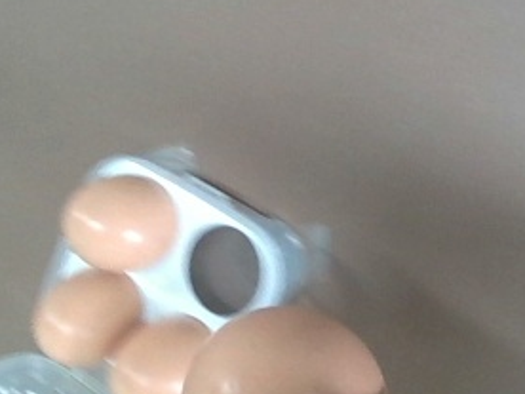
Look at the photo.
Question: For my lab report, what is the width of the orange-brown egg near (92, 309)?
Answer: Around 4.5 cm.

Question: The orange-brown egg near (92, 309) is how far from the camera?
Answer: Around 30.4 cm.

